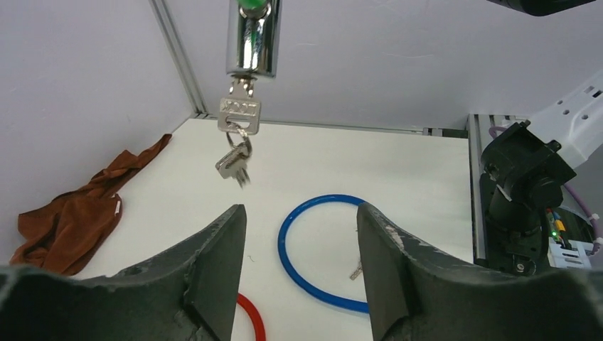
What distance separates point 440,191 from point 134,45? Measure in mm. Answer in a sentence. Taking depth into account, point 440,191 and point 134,45 are 728 mm apart.
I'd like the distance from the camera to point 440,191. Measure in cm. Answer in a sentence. Looking through the camera, point 440,191 is about 51.9 cm away.
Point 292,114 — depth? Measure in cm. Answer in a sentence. From the viewpoint of this photo, point 292,114 is 83.4 cm away.
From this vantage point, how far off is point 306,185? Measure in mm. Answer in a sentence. In this image, the depth of point 306,185 is roughly 579 mm.
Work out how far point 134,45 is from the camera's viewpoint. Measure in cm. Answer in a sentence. Point 134,45 has a depth from the camera of 70.4 cm.
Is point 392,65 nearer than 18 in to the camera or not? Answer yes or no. no
